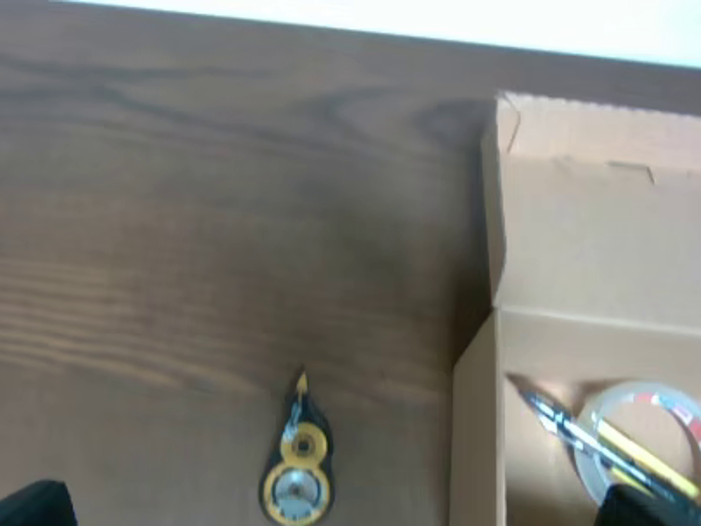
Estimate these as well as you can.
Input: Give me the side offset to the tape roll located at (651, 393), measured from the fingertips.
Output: Right 8.2 inches
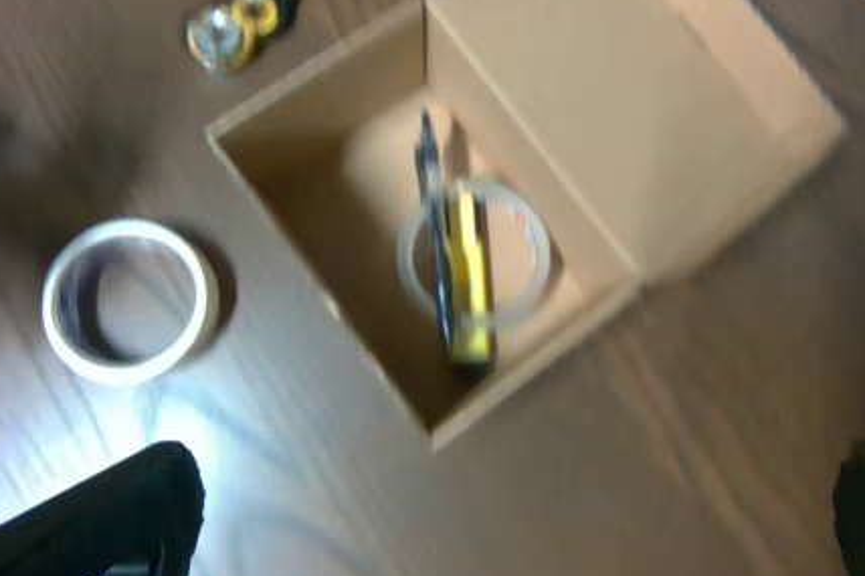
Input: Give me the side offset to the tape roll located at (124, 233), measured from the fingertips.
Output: Left 9.2 inches
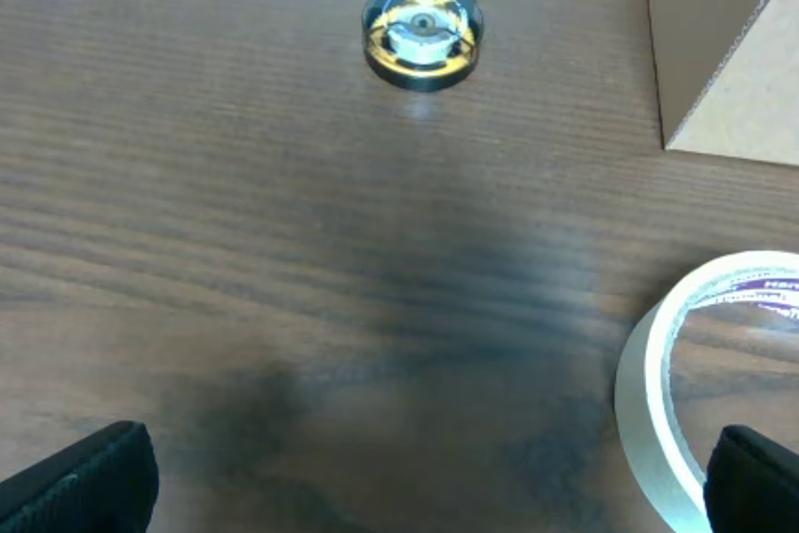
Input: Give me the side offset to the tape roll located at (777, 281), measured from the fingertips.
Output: Right 4.2 inches
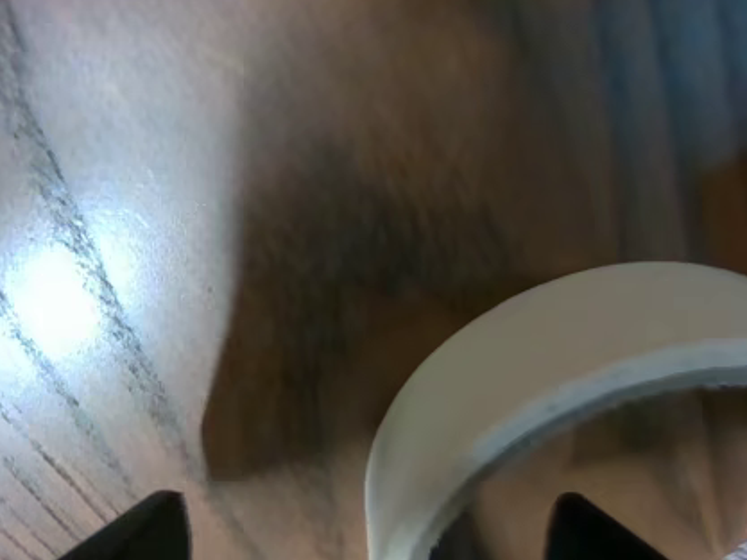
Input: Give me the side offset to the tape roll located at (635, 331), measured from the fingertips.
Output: Right 1.4 inches
